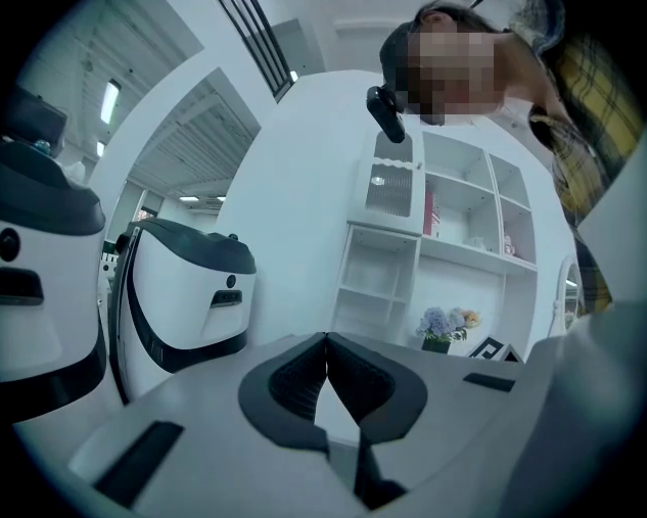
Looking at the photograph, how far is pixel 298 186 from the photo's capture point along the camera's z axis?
995 mm

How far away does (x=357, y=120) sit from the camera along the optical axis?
0.997 meters

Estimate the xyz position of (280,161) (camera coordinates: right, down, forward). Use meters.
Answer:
(-0.342, -0.777, 1.089)

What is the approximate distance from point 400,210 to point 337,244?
1.272ft

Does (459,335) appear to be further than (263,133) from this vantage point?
No

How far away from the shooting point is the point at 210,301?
0.449 meters

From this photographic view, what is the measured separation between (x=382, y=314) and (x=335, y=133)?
1.318m

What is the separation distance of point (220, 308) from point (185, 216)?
5782mm

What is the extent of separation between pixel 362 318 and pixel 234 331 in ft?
1.979

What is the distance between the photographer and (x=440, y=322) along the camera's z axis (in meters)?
0.452

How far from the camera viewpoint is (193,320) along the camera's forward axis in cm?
39.1

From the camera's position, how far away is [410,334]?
68.6 centimetres

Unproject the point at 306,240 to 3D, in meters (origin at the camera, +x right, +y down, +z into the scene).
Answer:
(-0.103, -0.110, 0.909)

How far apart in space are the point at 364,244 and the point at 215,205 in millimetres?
4721

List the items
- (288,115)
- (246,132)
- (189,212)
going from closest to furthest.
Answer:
(288,115) → (246,132) → (189,212)

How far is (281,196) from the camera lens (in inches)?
39.96

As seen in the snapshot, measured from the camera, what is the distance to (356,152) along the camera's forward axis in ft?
3.077

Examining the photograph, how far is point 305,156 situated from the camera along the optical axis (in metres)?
1.037

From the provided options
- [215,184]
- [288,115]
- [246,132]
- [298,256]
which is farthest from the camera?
[215,184]

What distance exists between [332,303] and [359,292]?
0.107 metres

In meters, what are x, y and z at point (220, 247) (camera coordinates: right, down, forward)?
(-0.366, -0.040, 0.488)

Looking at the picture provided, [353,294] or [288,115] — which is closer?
[353,294]

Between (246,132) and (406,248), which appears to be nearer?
(406,248)
